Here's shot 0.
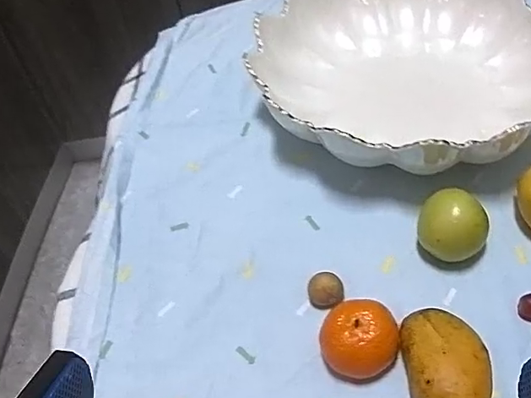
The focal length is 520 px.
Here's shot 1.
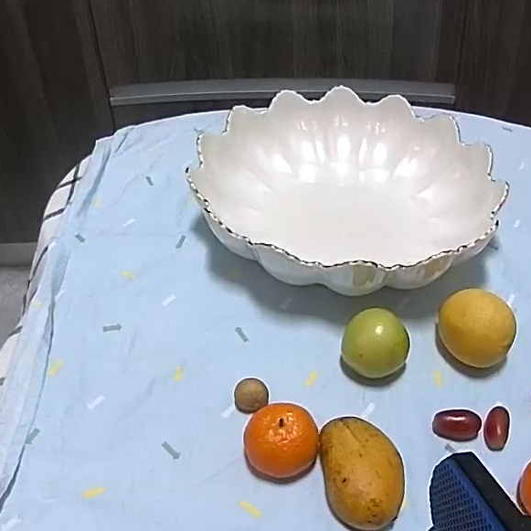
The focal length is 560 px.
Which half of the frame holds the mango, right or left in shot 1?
right
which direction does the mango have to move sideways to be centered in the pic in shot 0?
left
